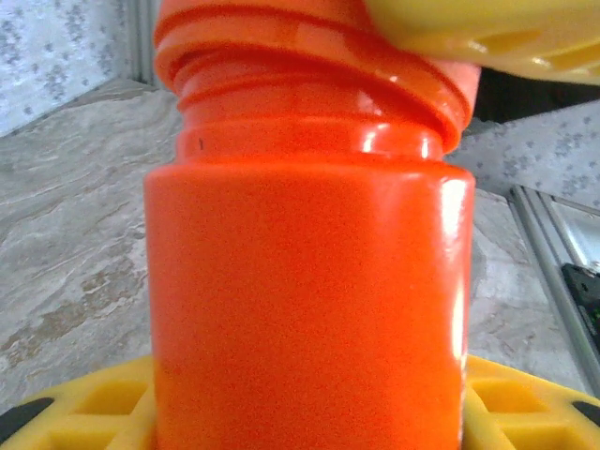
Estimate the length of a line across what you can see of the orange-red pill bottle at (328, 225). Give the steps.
Actual size ≈ 4.9 cm
Edge pixels: (145, 225), (472, 225)
Apparent size = 472 - 145 = 327 px
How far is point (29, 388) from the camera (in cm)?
25.7
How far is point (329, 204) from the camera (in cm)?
4.6
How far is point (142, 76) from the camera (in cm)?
68.0
